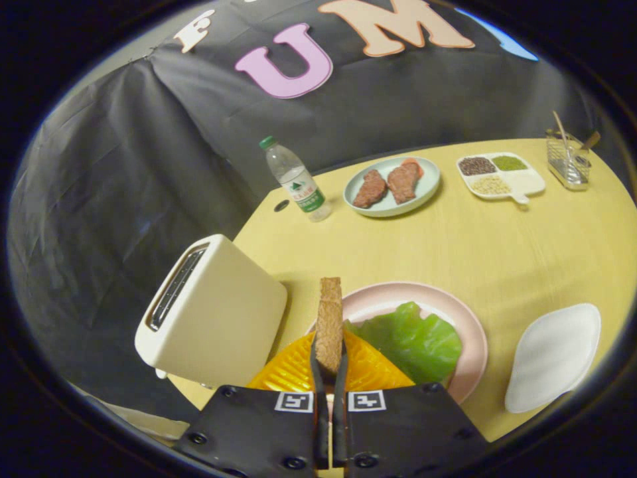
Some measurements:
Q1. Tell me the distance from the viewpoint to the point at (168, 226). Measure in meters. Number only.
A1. 0.663

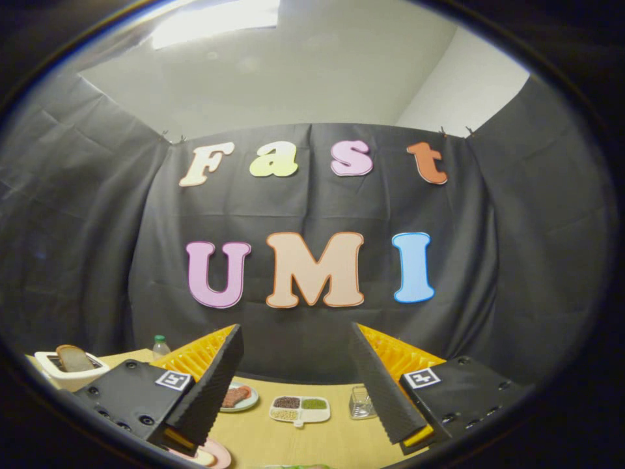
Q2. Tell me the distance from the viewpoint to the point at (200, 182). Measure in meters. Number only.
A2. 0.926

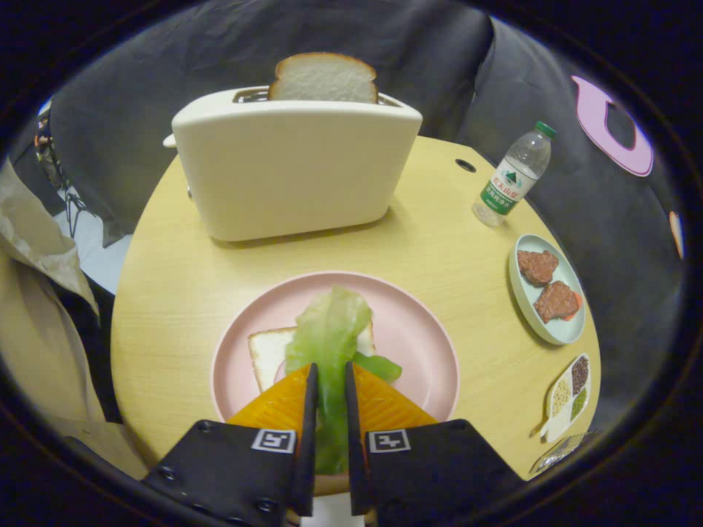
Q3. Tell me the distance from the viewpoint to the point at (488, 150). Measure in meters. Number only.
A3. 0.569

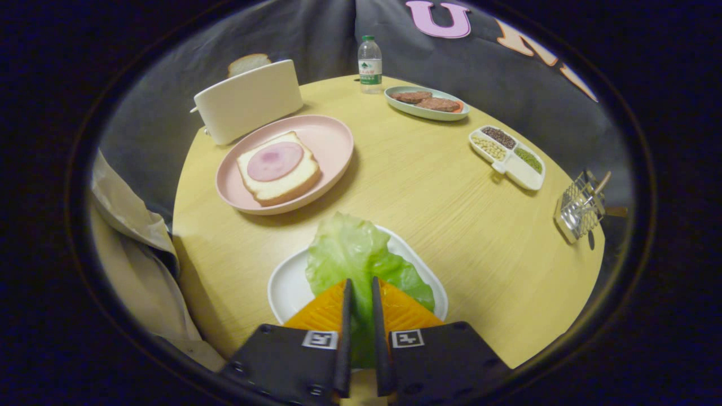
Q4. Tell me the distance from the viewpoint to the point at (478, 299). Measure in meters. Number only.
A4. 0.145

